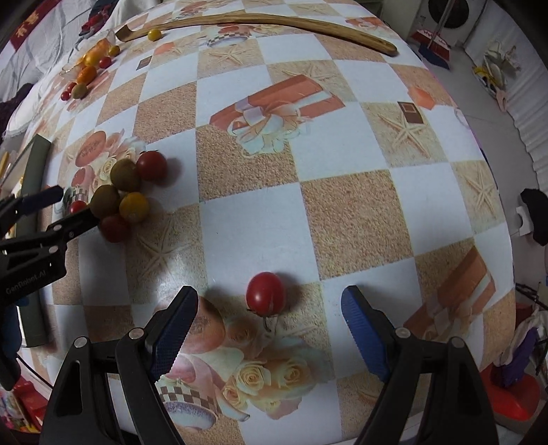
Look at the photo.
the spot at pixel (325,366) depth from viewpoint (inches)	4
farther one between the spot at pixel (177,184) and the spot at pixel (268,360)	spot at pixel (177,184)
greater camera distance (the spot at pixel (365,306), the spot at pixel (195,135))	spot at pixel (195,135)
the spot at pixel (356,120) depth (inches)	6
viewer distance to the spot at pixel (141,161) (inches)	5
